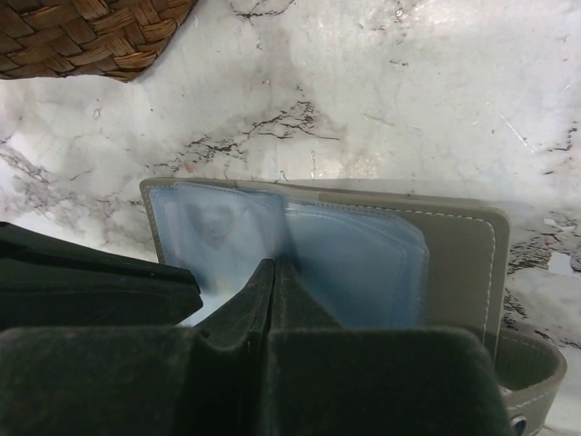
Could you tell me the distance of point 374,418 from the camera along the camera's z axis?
0.094ft

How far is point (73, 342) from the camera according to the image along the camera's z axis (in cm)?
3.3

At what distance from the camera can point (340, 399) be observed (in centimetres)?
3.0

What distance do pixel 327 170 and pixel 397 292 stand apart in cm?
4.9

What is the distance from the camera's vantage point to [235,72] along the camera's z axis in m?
0.133

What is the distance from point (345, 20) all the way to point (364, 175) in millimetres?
49

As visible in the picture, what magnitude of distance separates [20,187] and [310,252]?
0.247m

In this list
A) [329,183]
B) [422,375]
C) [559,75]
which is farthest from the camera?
[329,183]

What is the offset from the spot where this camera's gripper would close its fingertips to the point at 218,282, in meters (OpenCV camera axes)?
(-0.029, 0.009, 0.018)

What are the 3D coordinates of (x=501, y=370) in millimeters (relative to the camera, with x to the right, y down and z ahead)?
(68, 49, 115)

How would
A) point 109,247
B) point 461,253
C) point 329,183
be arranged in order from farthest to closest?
1. point 109,247
2. point 329,183
3. point 461,253

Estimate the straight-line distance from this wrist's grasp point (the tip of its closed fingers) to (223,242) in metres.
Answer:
0.027

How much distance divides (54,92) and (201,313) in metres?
0.146

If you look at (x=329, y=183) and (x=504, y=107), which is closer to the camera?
(x=504, y=107)

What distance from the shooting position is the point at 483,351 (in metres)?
0.033

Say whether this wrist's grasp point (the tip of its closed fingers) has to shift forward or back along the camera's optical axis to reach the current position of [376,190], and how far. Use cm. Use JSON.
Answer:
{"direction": "back", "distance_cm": 2.7}

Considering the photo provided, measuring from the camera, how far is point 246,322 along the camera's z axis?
0.268 ft

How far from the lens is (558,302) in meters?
0.106

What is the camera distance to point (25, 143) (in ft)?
0.761

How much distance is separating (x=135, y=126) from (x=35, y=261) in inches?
3.04

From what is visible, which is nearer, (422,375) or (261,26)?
(422,375)

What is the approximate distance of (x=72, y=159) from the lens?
211 millimetres

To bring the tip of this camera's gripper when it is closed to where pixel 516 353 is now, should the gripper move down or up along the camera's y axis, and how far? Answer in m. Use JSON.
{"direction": "down", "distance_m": 0.023}

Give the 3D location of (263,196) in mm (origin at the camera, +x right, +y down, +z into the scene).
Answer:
(-11, -9, 138)

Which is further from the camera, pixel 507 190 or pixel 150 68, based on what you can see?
pixel 150 68

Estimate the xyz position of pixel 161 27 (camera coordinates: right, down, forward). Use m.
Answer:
(-0.047, -0.069, 0.127)

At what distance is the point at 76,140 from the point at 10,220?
5.95 inches
